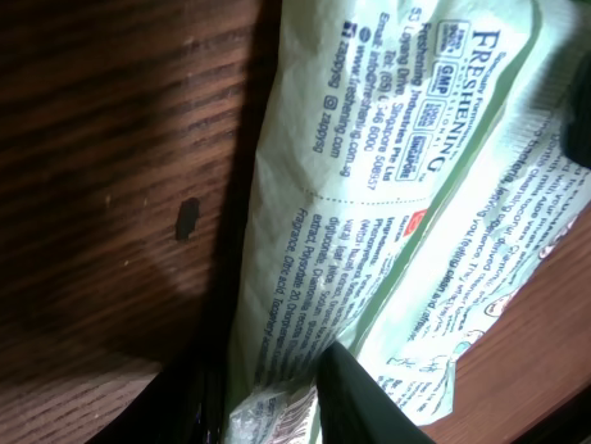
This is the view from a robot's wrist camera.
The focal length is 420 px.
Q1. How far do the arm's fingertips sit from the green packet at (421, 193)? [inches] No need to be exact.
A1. 2 in

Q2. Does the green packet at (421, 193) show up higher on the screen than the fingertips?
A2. yes

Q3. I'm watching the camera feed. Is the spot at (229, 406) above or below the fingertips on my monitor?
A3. below

